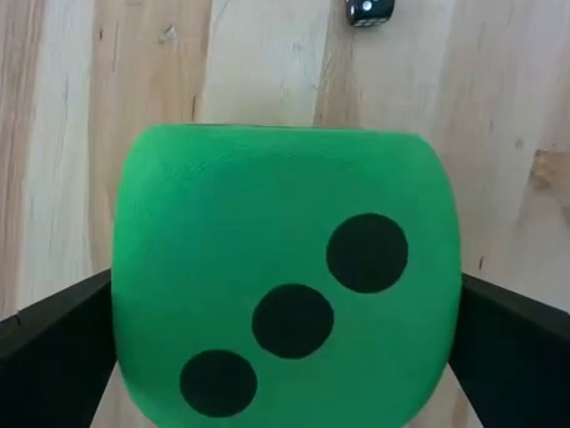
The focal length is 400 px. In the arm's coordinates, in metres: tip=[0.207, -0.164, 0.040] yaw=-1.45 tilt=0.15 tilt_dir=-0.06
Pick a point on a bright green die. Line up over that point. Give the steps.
Bright green die: at (287, 238)
Going straight down, the gripper lands at: (280, 278)
Offset right in the picture ≈ -0.003 m
Offset up in the picture ≈ 0.019 m
Picture right, in the arm's axes = (cos(yaw), sin(yaw)) = (cos(-1.45), sin(-1.45)) = (0.121, -0.993)
Picture up, in the arm's axes = (-sin(yaw), cos(yaw)) = (0.993, 0.121)
Move = offset right * picture right + offset up * picture up = -0.003 * (0.121, -0.993) + 0.019 * (0.993, 0.121) = (0.019, 0.005) m
Target = tip + move = (0.207, -0.164) + (0.019, 0.005) = (0.226, -0.159) m
Length of the move = sqrt(0.019^2 + 0.005^2) = 0.01965 m
Already lined up (within 0.02 m)? 0.01965 < 0.02, so yes
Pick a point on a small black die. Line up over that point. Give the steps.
Small black die: at (365, 6)
Going straight down, the gripper lands at: (280, 278)
Offset right in the picture ≈ 0.033 m
Offset up in the picture ≈ 0.081 m
Picture right, in the arm's axes = (cos(yaw), sin(yaw)) = (cos(-1.45), sin(-1.45)) = (0.121, -0.993)
Picture up, in the arm's axes = (-sin(yaw), cos(yaw)) = (0.993, 0.121)
Move = offset right * picture right + offset up * picture up = 0.033 * (0.121, -0.993) + 0.081 * (0.993, 0.121) = (0.084, -0.023) m
Target = tip + move = (0.207, -0.164) + (0.084, -0.023) = (0.291, -0.187) m
Length of the move = sqrt(0.084^2 + (-0.023)^2) = 0.087 m
Already lined up (within 0.02 m)? 0.087 >= 0.02, so no
